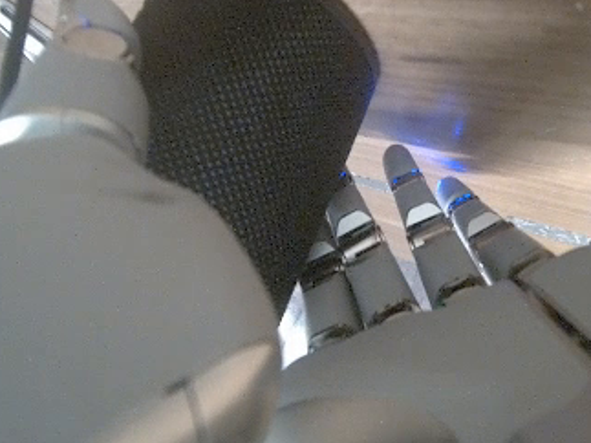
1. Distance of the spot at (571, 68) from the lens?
approximately 9.8cm
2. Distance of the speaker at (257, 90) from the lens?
approximately 10.9cm
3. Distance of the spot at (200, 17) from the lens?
approximately 11.1cm
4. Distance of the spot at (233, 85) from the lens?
approximately 10.9cm
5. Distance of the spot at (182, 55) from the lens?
approximately 11.0cm
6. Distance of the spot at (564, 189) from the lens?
approximately 15.6cm
